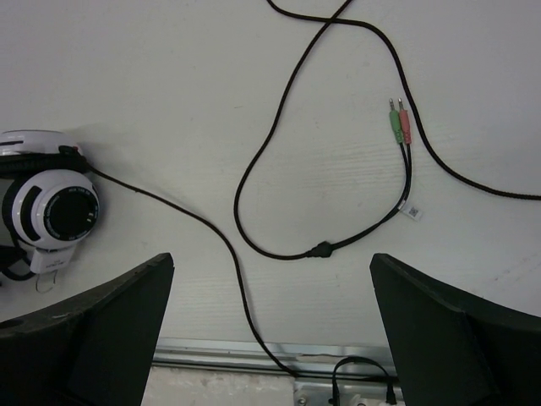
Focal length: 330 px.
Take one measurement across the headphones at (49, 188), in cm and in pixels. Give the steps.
Real size ≈ 17.0 cm
Opposite edges: (49, 131), (49, 271)
Apparent size = 271 - 131 = 140 px
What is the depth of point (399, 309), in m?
0.117
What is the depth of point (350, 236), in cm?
34.9
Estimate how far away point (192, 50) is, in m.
0.410
